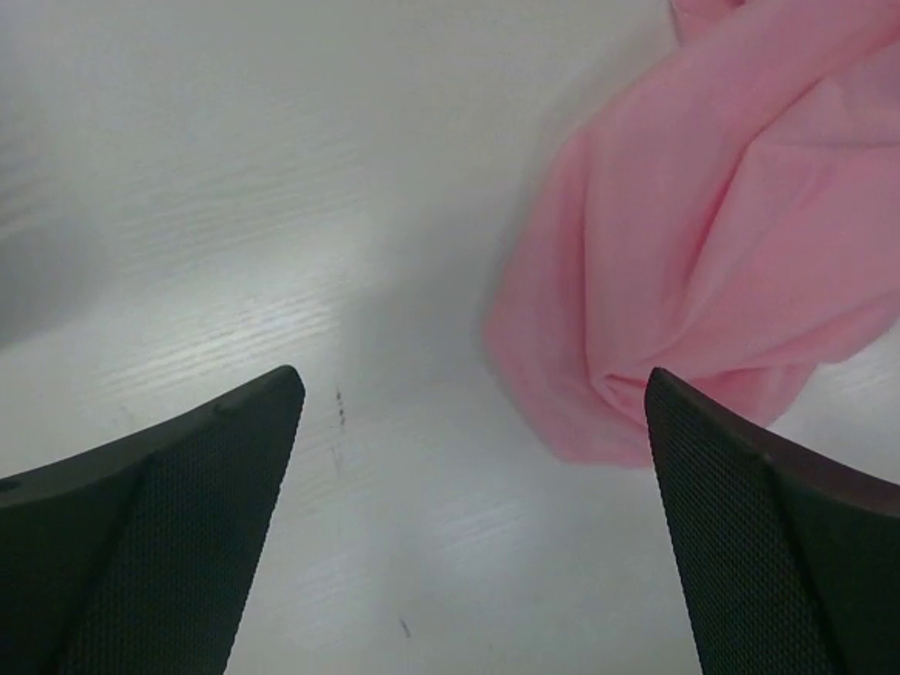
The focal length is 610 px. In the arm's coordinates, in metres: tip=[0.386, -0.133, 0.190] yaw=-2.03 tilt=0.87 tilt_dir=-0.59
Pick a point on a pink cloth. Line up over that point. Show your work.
Pink cloth: pixel (749, 215)
Where the gripper would land: (431, 332)
Gap right in the image ≈ 0.180 m
Gap up in the image ≈ 0.067 m
Image right, in the arm's axes = (cos(yaw), sin(yaw)) = (cos(-2.03), sin(-2.03)) = (-0.443, -0.896)
Image up, in the arm's axes = (-sin(yaw), cos(yaw)) = (0.896, -0.443)
Move = gap right · image right + gap up · image up = 0.180 · (-0.443, -0.896) + 0.067 · (0.896, -0.443) = (-0.020, -0.191) m
New position = tip + move = (0.386, -0.133) + (-0.020, -0.191) = (0.366, -0.324) m
Distance to move = √((-0.020)² + (-0.191)²) = 0.192 m
Lined up before the move (within 0.02 m)? 0.192 ≥ 0.02, so no
